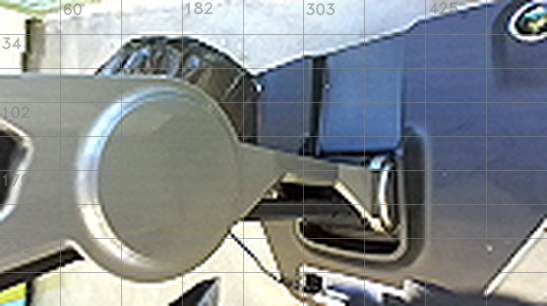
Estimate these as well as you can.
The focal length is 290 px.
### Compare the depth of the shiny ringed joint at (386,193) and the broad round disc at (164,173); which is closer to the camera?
the broad round disc

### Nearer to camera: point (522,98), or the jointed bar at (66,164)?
the jointed bar at (66,164)

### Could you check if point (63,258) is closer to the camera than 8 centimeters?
nope

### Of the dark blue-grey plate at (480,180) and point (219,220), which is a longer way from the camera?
the dark blue-grey plate at (480,180)

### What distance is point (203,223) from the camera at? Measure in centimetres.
roughly 20.6 centimeters

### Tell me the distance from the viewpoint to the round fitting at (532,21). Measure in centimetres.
roughly 40.7 centimeters

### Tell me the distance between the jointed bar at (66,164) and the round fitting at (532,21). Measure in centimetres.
roughly 56.3 centimeters

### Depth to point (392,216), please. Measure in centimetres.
roughly 46.9 centimeters

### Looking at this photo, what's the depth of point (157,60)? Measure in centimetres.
roughly 38.8 centimeters

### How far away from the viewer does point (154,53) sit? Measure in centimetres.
roughly 39.0 centimeters

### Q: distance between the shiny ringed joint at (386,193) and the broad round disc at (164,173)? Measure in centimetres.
roughly 37.5 centimeters

